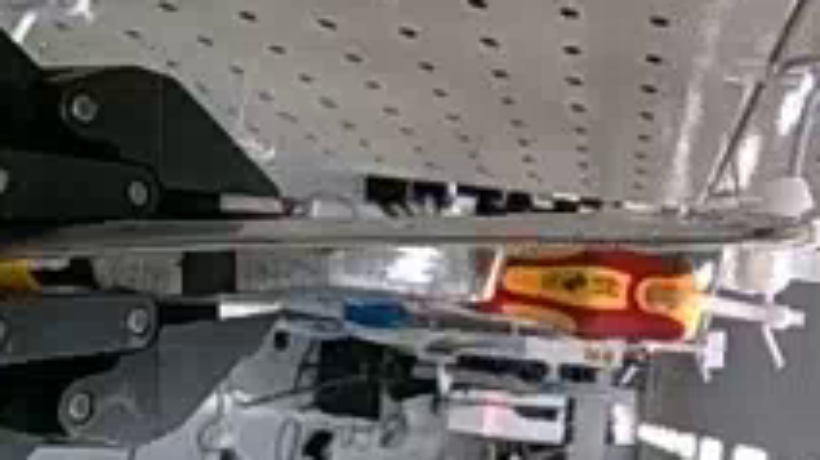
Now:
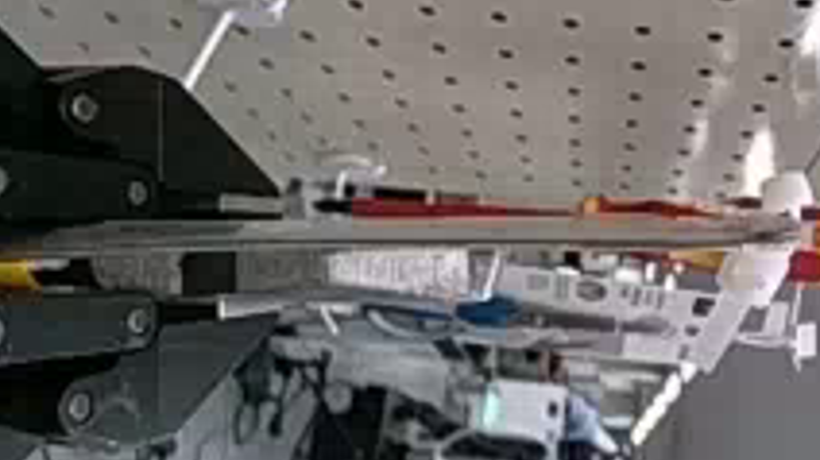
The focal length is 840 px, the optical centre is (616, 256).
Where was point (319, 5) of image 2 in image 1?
[126, 6]
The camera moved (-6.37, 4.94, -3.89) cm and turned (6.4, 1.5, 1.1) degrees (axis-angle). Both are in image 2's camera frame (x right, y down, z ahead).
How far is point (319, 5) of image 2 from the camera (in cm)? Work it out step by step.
Match in image 1: (126, 6)
Lens distortion: small
With the camera's turn undone = (126, 6) rotated by (-6.4, -1.5, -1.1) degrees = (106, 112)
Parallax in x = 106 - 319 = -213 px
Pixels from centre = 106 - 616 = -510 px
Depth = (focal length * move right - pixels from centre * move ahead) / parallax = (840 * (-6.37) - (-510) * (-3.89)) / (-213) = (-5350.8 - 1983.9) / (-213) = -7334.7 / (-213) = 34.4 cm
